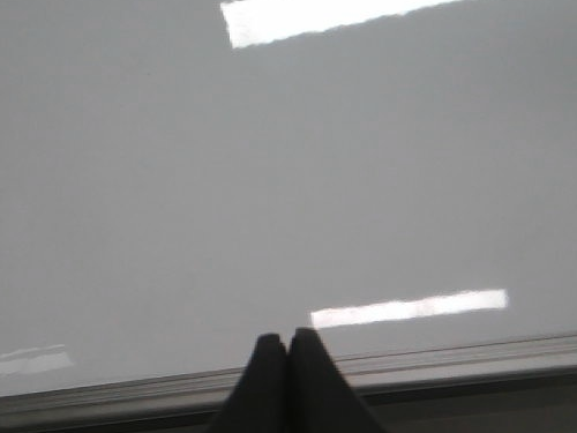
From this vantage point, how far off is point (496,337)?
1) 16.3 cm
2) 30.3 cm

2)

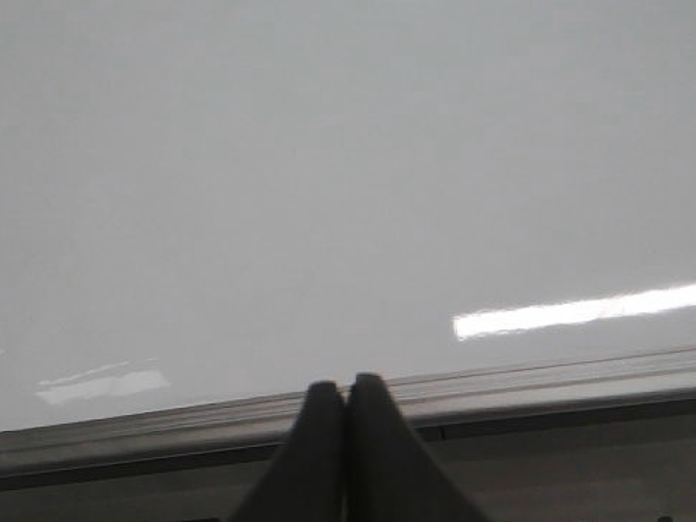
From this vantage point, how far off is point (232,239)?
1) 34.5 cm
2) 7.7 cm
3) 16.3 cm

1)

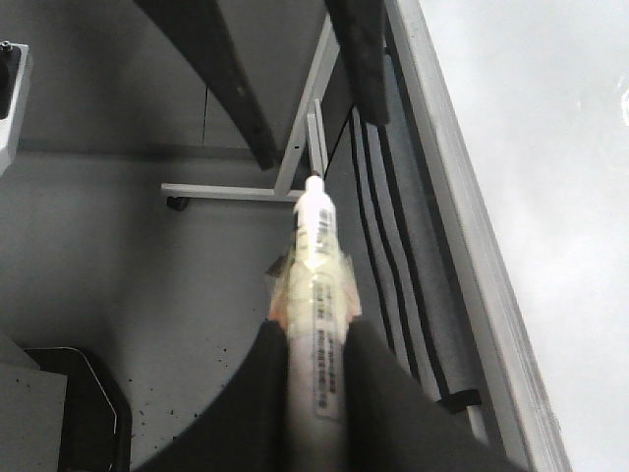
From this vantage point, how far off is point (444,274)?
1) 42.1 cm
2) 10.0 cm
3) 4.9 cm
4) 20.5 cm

1)

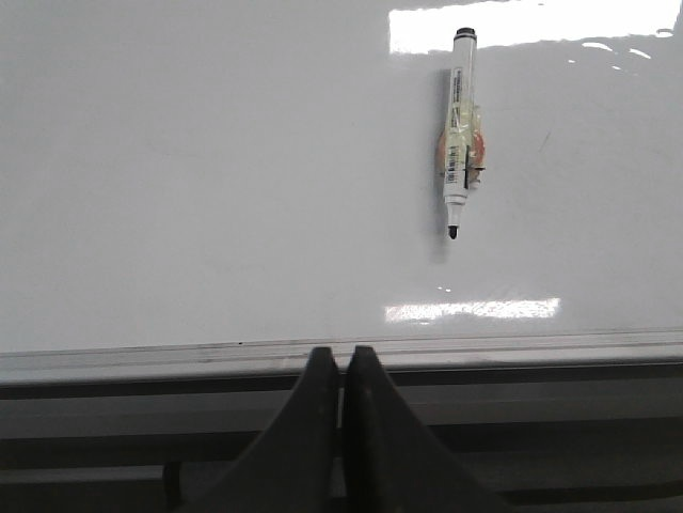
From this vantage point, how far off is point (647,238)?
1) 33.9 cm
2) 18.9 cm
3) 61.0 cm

1)

